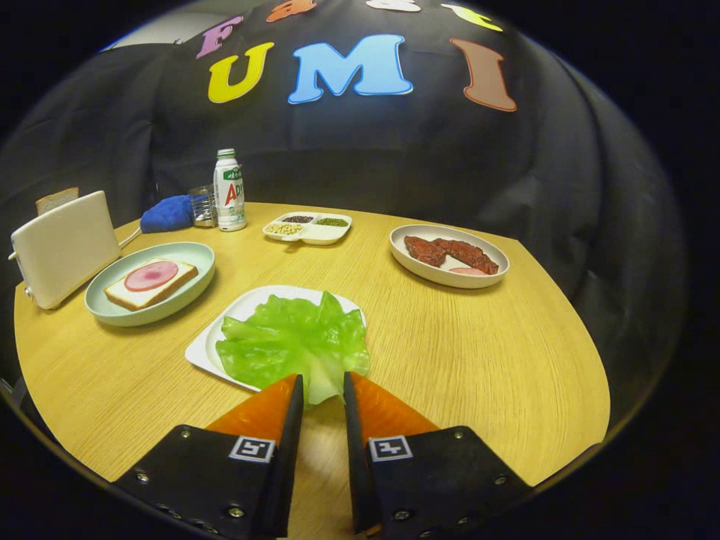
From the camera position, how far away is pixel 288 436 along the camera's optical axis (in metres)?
0.071

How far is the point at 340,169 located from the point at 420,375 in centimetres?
60.2

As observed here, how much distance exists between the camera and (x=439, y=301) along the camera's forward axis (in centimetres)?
29.4

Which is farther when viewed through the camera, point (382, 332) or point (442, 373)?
point (382, 332)

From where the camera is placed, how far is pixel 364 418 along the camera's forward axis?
8.9 centimetres

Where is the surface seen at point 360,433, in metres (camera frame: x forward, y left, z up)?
(0.077, -0.003, -0.074)

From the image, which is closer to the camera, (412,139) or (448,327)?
(448,327)

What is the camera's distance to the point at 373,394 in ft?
0.369

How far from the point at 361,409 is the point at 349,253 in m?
0.330

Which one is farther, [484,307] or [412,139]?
[412,139]

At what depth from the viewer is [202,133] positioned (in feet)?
2.101

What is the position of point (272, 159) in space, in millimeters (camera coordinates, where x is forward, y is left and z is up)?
(636, 250, 386)

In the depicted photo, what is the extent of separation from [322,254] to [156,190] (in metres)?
1.127

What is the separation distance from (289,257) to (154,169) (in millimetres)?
1104

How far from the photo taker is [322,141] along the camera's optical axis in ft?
1.896

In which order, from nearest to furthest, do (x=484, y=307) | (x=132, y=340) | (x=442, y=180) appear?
1. (x=132, y=340)
2. (x=484, y=307)
3. (x=442, y=180)

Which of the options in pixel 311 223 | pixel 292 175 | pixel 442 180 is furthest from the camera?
pixel 292 175

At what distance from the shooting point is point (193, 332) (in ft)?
0.654

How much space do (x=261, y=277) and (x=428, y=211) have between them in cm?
48.8

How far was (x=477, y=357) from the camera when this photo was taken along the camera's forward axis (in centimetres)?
20.4

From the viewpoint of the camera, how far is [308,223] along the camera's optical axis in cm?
48.2

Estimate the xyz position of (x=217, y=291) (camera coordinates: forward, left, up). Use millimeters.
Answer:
(274, 180, -30)

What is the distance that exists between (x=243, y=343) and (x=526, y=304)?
360mm
